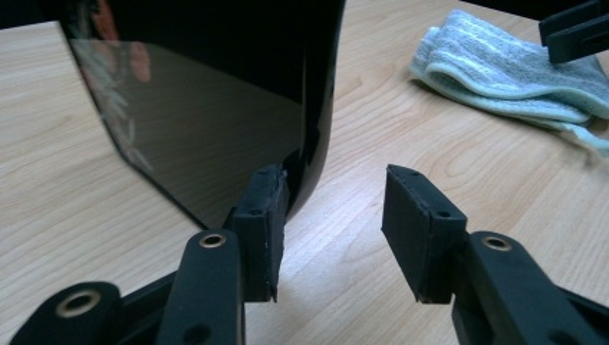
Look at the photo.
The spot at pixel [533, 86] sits 251 mm from the camera.
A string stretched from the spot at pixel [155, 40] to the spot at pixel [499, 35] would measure 269 mm.
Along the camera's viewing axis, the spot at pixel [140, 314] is 60 mm out.
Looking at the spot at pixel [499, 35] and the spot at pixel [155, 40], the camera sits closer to the spot at pixel [155, 40].
